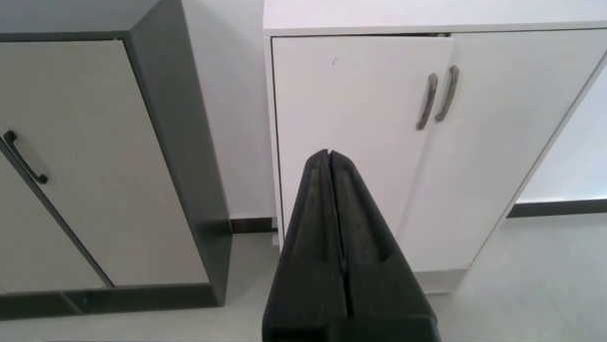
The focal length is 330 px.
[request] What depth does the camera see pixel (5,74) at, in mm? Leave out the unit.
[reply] 482
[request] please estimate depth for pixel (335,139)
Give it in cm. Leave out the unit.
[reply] 65
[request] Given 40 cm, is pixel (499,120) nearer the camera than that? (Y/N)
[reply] N.
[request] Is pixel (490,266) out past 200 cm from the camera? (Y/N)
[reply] N.
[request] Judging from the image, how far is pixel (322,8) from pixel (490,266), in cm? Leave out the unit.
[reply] 105
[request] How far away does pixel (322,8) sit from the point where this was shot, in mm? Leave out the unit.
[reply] 567
